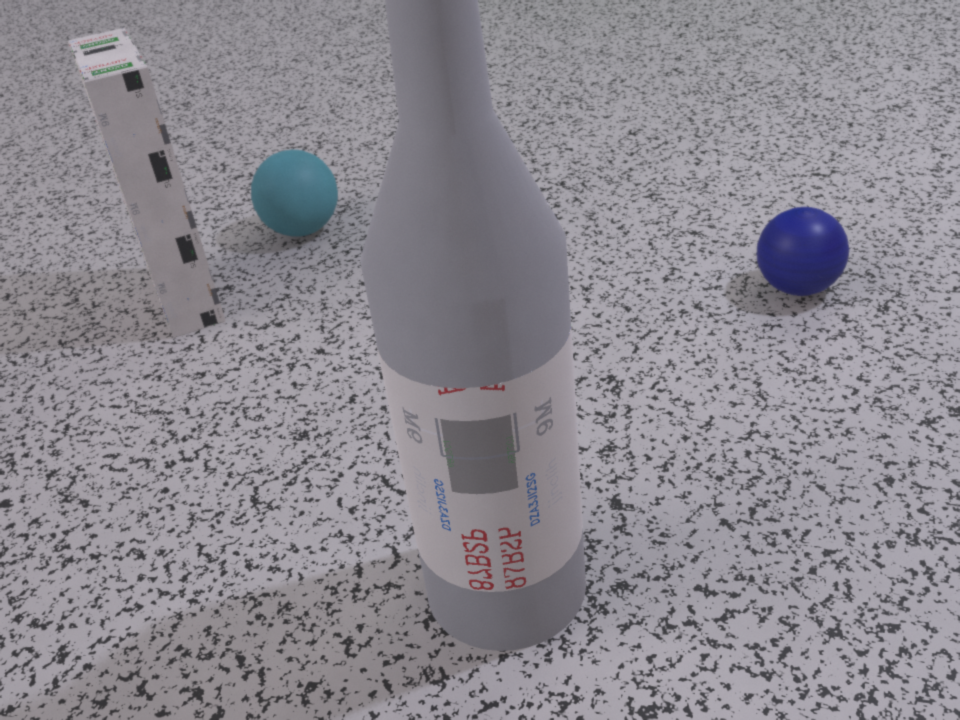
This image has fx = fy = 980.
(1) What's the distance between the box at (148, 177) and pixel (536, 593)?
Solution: 368 mm
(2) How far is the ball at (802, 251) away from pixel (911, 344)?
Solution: 85 mm
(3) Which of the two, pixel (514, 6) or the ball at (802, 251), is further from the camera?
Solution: pixel (514, 6)
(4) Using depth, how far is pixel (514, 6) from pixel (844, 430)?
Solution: 831 mm
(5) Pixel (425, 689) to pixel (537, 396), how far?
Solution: 152 mm
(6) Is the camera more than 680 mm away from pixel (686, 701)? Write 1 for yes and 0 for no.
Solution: 0
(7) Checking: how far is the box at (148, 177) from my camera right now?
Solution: 614 mm
